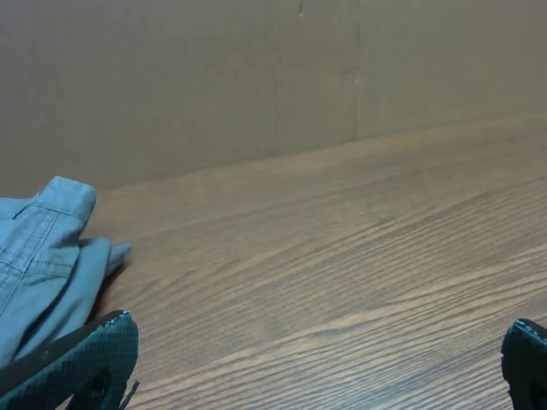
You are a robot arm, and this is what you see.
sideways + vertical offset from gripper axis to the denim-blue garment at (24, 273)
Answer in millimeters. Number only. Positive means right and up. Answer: -217, -101
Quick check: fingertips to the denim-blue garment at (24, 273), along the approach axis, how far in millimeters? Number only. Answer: 155
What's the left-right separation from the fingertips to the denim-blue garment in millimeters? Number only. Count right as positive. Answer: -217
